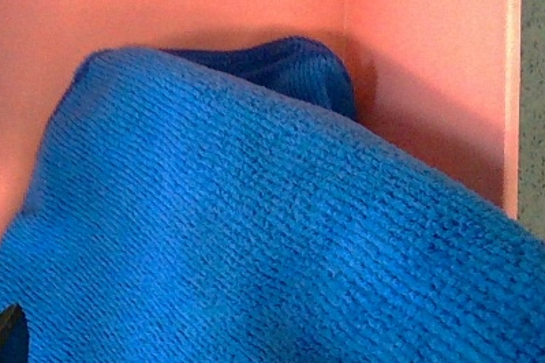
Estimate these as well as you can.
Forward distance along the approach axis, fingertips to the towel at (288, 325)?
1.6 cm
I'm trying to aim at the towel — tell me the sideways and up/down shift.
1.2 cm to the right, then 1.5 cm down
